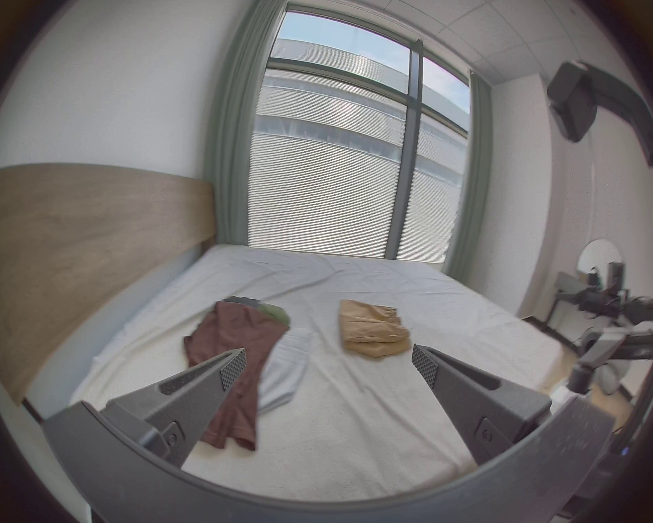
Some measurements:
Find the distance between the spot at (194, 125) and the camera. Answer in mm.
about 785 mm
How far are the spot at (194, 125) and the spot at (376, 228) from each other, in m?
about 1.684 m
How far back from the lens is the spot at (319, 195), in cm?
about 147.5 cm
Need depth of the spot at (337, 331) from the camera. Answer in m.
about 0.594 m
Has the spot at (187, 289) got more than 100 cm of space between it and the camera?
no
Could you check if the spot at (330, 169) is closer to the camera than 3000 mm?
yes
